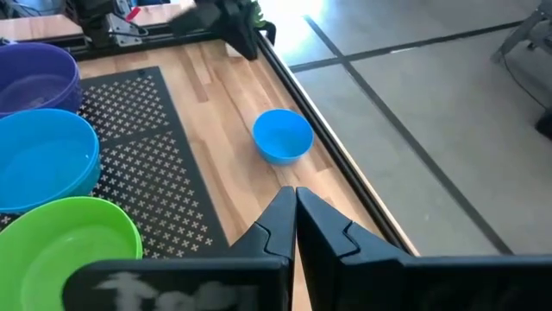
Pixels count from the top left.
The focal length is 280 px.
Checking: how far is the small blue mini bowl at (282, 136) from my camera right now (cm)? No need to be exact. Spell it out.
Sixty centimetres
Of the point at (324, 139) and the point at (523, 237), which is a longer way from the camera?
The point at (523, 237)
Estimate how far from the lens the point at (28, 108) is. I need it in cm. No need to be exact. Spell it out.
Thirty-seven centimetres
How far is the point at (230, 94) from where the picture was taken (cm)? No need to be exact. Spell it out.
Sixty-five centimetres
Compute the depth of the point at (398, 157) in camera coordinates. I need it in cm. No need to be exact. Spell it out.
One hundred seventy-two centimetres
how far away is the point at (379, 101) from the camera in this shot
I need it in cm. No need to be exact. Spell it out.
One hundred ninety-nine centimetres
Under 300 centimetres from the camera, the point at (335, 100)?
Yes
